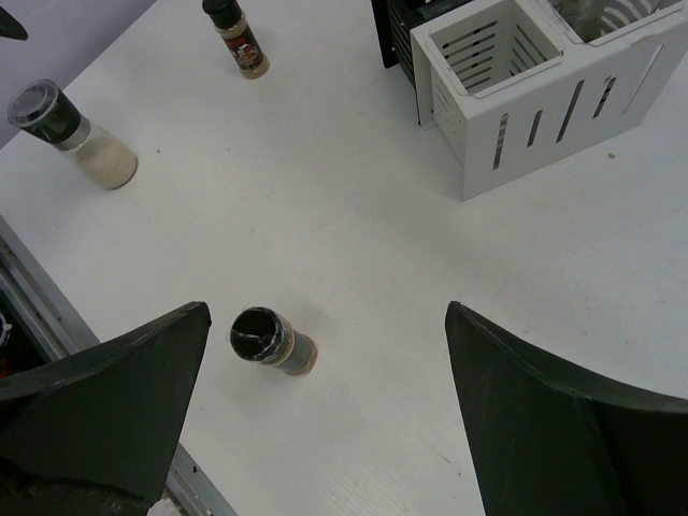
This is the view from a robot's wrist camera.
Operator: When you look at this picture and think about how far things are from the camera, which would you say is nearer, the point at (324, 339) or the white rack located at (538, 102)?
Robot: The white rack located at (538, 102)
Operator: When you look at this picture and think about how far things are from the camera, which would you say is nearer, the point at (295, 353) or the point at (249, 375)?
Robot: The point at (295, 353)
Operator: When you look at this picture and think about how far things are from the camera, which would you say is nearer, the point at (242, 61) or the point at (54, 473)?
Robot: The point at (54, 473)
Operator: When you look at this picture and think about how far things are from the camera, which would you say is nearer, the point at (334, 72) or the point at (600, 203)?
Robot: The point at (600, 203)
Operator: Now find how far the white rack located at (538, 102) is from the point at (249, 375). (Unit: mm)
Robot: 350 mm
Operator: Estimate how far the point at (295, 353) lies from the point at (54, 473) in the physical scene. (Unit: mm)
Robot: 284 mm
